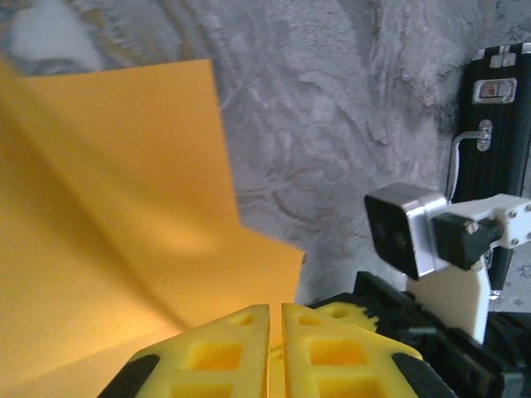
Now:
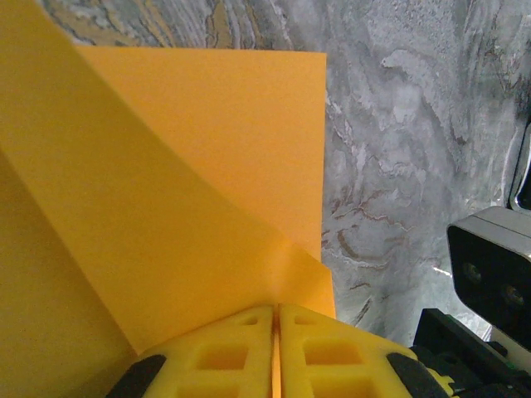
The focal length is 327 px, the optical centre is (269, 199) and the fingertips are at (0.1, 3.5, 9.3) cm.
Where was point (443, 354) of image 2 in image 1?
[366, 298]
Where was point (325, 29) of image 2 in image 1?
[254, 55]
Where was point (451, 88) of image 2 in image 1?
[364, 101]
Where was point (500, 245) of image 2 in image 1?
[388, 201]
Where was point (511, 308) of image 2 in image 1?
[401, 248]
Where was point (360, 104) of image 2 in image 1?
[284, 104]
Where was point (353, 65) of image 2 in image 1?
[276, 78]
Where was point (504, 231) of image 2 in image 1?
[396, 195]
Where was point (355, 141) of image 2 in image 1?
[281, 128]
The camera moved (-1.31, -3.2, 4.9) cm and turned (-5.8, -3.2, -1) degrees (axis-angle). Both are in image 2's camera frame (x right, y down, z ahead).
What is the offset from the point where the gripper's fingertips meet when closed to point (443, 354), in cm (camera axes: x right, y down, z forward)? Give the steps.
Same point in image 1: (366, 298)
Lens distortion: small
With the camera's turn undone = (366, 298) rotated by (5.8, 3.2, 1) degrees = (382, 266)
Disparity in y = 266 - 354 = -88 px
Pixels from centre = 266 - 199 = 67 px
Depth = (focal length × move down - pixels from centre × move ahead) / disparity = (327 × (-3.2) - 67 × 4.9) / (-88) = (-1046.4 - 328.3) / (-88) = -1374.7 / (-88) = 15.6 cm
Right of the camera ≈ 8.4 cm
Down from the camera ≈ 7.6 cm
From the fingertips = (right, down, depth) - fingertips = (8.4, 7.6, 15.6) - (0.1, 3.5, 9.3) = (8.3, 4.1, 6.3) cm
Is that point where the fingertips would close? no
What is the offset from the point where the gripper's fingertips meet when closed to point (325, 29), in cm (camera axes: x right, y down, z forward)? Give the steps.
Same point in image 1: (254, 55)
Lens distortion: small
With the camera's turn undone = (254, 55) rotated by (5.8, 3.2, 1) degrees = (275, 14)
Disparity in x = 275 - 325 = -50 px
Pixels from centre = 275 - 269 = 6 px
Depth = (focal length × move right - pixels from centre × move ahead) / disparity = (327 × (-1.31) - 6 × 4.9) / (-50) = (-428.37 - 29.4) / (-50) = -457.77 / (-50) = 9.2 cm
Right of the camera = (x - centre x) × depth / focal length = (325 - 269) × 9.2 / 327 = 1.6 cm
Down from the camera = (y - centre y) × depth / focal length = (29 - 199) × 9.2 / 327 = -4.8 cm
From the fingertips = (right, down, depth) - fingertips = (1.6, -4.8, 9.2) - (0.1, 3.5, 9.3) = (1.5, -8.3, -0.1) cm
Is that point where the fingertips would close? no
